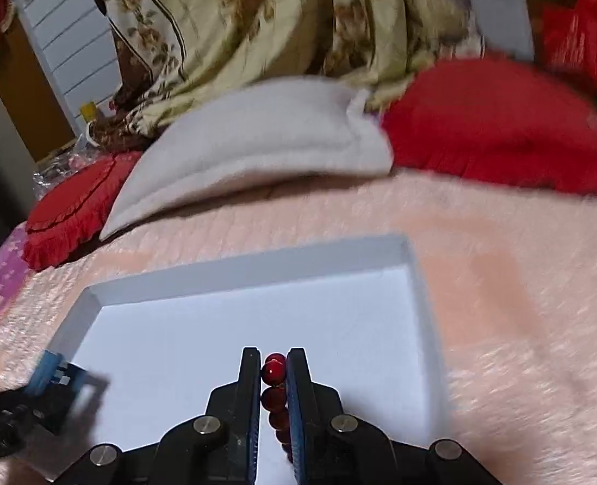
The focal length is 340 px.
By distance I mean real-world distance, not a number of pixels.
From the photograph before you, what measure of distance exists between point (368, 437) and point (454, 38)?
1.02 metres

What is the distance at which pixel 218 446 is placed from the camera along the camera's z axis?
0.07 m

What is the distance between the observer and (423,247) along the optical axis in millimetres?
270

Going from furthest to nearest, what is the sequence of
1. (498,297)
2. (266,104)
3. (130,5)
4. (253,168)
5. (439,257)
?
(130,5) > (266,104) > (253,168) > (439,257) > (498,297)

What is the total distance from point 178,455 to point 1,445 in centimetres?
17.8

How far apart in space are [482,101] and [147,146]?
2.738ft

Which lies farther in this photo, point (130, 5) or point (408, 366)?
point (130, 5)

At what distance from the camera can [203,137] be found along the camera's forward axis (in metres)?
0.42

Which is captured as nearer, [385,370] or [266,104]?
[385,370]

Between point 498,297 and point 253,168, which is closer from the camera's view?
point 498,297

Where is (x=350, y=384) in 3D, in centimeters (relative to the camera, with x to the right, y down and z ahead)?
(3.4, 8.7, 19.4)

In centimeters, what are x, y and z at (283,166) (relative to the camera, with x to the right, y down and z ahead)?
(-1.6, -8.5, 36.8)

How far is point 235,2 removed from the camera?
723 millimetres

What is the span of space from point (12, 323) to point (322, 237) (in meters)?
0.49

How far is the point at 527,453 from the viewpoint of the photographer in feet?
0.40

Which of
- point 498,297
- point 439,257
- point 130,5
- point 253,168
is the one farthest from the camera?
point 130,5

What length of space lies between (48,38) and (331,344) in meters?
1.50

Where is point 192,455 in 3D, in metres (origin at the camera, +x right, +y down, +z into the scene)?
(-0.022, 0.046, 0.059)

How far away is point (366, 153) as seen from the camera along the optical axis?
13.68 inches

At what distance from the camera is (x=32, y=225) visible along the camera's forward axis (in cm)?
49.2

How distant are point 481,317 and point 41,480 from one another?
14.60 inches

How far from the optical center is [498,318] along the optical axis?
196mm

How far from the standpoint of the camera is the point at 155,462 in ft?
0.18
